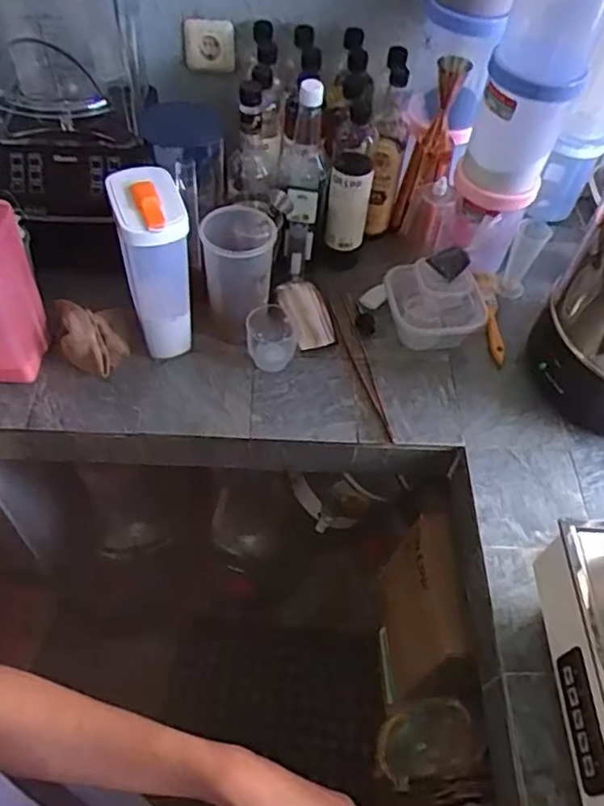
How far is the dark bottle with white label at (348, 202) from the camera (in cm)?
99.3
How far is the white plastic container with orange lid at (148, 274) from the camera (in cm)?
84.7
